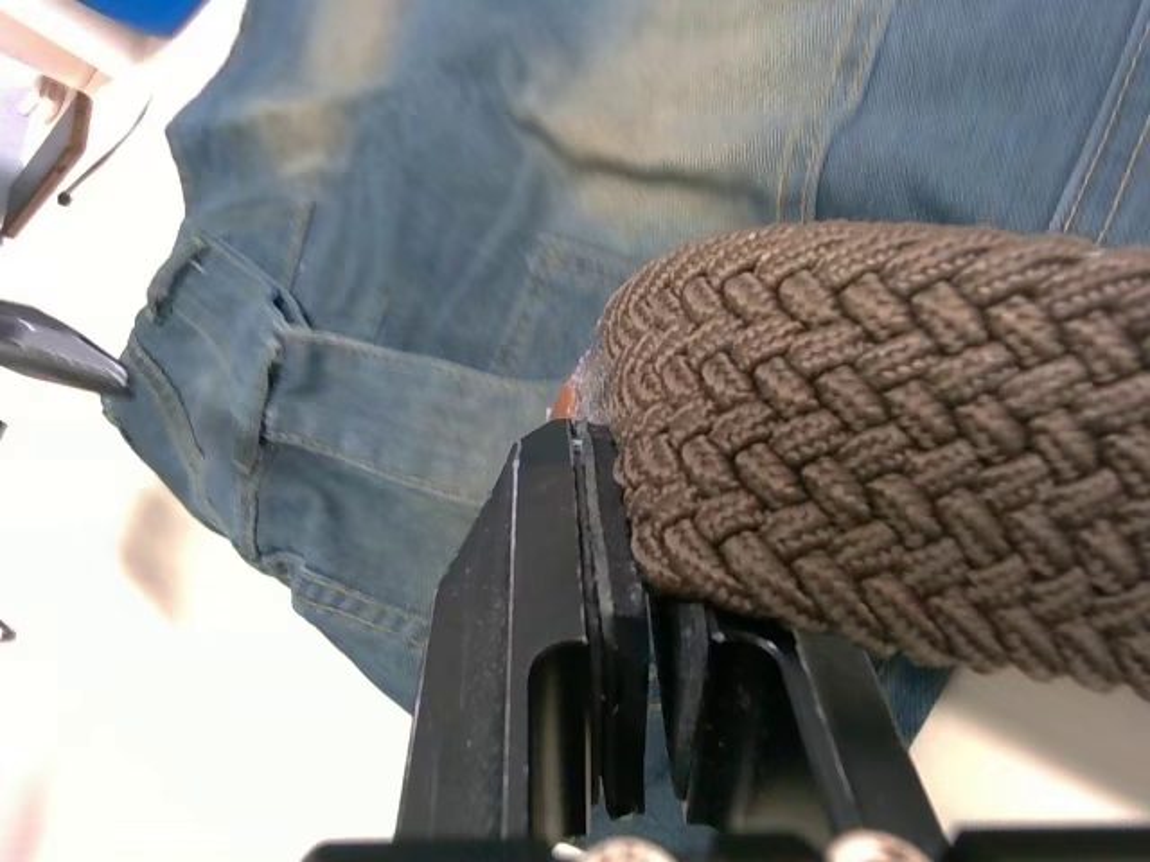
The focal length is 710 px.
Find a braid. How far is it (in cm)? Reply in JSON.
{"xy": [861, 466], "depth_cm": 5.8}
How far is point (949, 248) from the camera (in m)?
0.061
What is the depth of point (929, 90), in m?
0.194
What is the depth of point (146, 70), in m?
0.580
